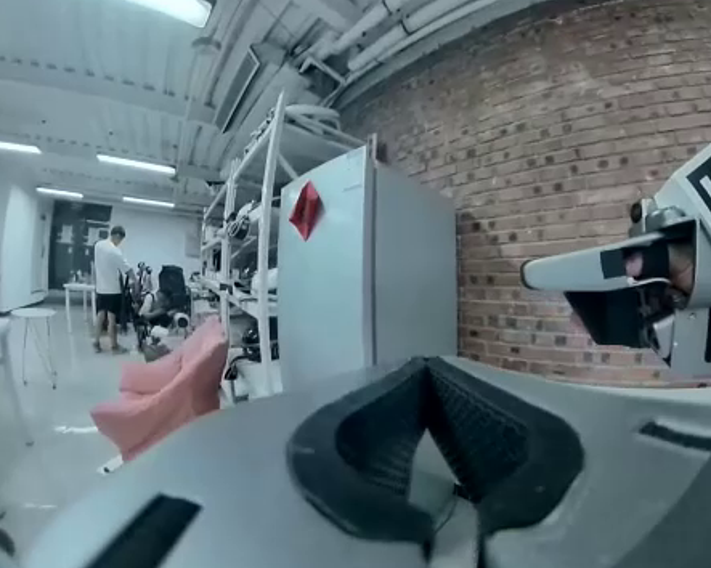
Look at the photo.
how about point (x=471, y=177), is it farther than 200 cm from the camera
no
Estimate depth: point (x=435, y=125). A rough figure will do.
around 105 cm
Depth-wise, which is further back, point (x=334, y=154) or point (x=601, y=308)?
point (x=334, y=154)
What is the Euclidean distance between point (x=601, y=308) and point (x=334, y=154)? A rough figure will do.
around 145 cm
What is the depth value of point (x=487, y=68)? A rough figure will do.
around 77 cm
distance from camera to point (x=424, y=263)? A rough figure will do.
around 79 cm
